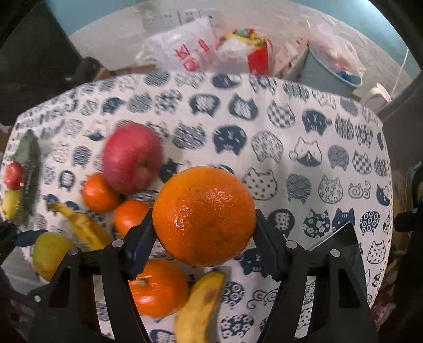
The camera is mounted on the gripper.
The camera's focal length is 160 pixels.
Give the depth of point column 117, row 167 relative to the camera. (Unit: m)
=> 0.132 metres
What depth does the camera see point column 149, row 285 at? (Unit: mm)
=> 106 millimetres
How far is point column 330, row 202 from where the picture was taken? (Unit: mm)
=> 157 millimetres
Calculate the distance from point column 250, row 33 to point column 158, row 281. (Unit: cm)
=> 70.4 centimetres
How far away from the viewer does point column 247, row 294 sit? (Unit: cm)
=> 13.8 centimetres
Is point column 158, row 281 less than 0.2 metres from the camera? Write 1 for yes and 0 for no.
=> 1
